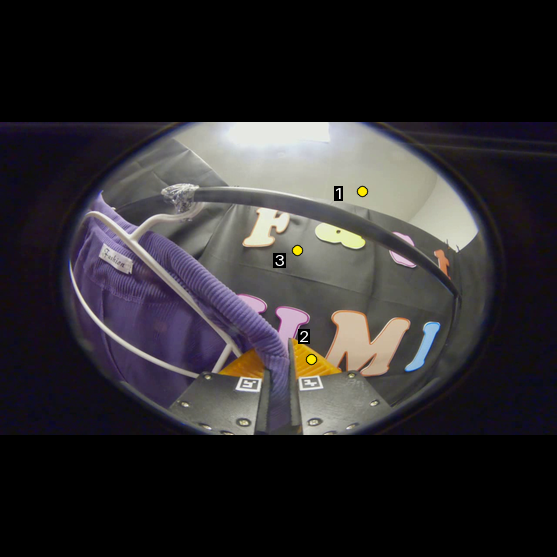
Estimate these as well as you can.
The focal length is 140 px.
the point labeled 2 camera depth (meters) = 0.096
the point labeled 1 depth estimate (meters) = 0.928
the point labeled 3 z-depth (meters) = 0.569
